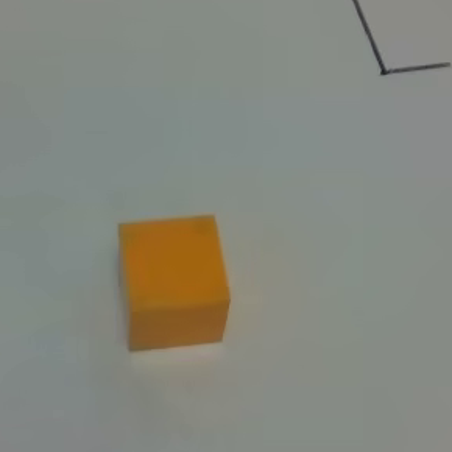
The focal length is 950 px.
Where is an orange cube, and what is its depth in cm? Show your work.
Position in the image: (175, 282)
Edge pixels: (169, 219), (181, 346)
Size in the image = sqrt((181 - 169)^2 + (346 - 219)^2) = 128 px
True size ≈ 5.3 cm
Distance from the camera = focal length * true size / size in the image = 950 * 5.3 / 128 = 39.3 cm
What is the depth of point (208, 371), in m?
0.386
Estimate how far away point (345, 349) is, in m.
0.392
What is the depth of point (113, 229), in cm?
42.0
